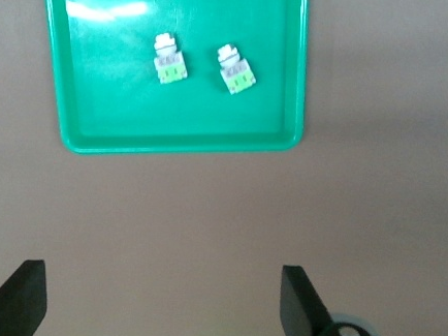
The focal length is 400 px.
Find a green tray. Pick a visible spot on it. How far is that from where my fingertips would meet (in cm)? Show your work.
Where the fingertips would meet: pixel (164, 288), depth ≈ 16.4 cm
Green tray: pixel (246, 2), depth ≈ 52.9 cm
Ahead = object depth - fingertip depth = 52.9 - 16.4 = 36.5 cm
Right of the fingertips ≈ 8.6 cm
Down from the fingertips ≈ -24.0 cm
Distance = √(ahead² + right² + down²) = √(36.5² + 8.6² + (-24.0)²) = 44.5 cm
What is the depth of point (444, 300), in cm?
64.4
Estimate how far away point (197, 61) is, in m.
0.552
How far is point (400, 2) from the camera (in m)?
0.525
